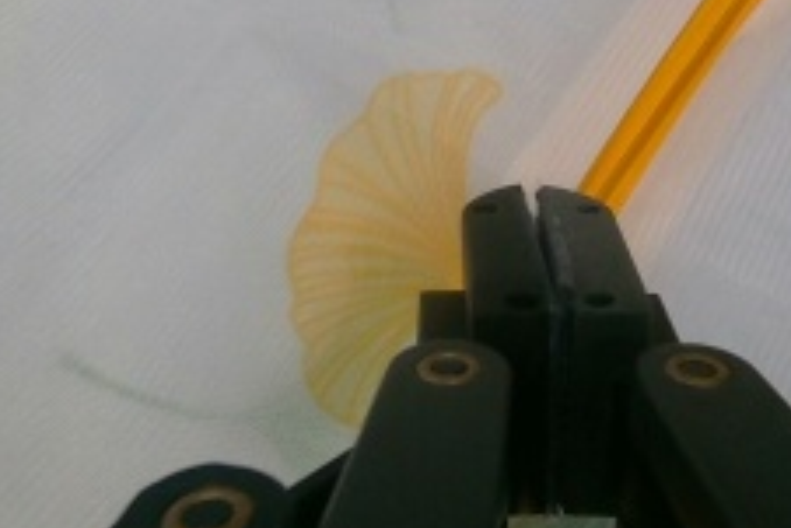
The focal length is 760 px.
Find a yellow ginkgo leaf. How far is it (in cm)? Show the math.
Position in the image: (372, 246)
Endpoints: (344, 419), (414, 73)
Size in pixels = sqrt((414 - 344)^2 + (419 - 73)^2) = 353 px
Actual size ≈ 5.8 cm
Depth = focal length * actual size / size in pixels = 760 * 5.8 / 353 = 12.5 cm
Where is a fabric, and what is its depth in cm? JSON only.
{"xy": [148, 85], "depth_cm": 12.5}
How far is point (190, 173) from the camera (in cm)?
12.1
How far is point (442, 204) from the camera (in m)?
0.12
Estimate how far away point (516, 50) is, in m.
0.13
